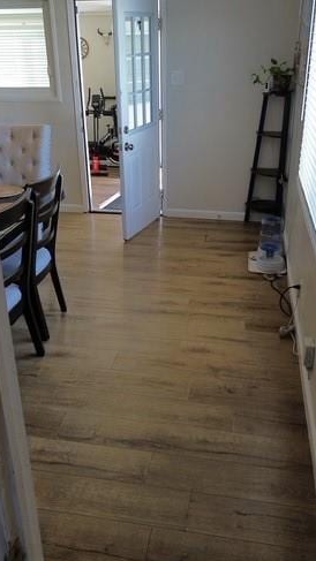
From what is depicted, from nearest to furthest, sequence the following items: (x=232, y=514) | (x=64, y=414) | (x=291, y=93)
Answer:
1. (x=232, y=514)
2. (x=64, y=414)
3. (x=291, y=93)

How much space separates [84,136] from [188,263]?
1891 millimetres

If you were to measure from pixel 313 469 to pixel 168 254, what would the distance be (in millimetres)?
2479

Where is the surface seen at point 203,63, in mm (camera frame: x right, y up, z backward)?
(415, 1977, -4537)

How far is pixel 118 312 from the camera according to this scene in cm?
330

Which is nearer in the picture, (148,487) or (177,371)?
(148,487)

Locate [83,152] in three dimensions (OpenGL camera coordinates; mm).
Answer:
(-753, 1297, -5041)

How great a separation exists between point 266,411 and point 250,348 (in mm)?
557

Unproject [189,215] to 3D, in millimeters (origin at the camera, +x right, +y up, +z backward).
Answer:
(326, 666, -5137)

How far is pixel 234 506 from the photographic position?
74.2 inches

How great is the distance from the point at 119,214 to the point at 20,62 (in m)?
1.78

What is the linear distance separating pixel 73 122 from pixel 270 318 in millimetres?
2978

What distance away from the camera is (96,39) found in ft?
24.2

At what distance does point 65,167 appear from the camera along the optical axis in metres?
5.16

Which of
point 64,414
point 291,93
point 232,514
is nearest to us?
point 232,514

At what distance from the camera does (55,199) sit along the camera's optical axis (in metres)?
2.91

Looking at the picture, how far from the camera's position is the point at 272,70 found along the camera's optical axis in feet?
14.2

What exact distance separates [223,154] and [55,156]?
171cm

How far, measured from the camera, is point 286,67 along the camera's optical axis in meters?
4.39

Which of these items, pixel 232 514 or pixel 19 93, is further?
pixel 19 93

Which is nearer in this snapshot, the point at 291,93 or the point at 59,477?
the point at 59,477

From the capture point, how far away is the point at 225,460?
6.86 ft

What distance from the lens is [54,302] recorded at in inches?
135
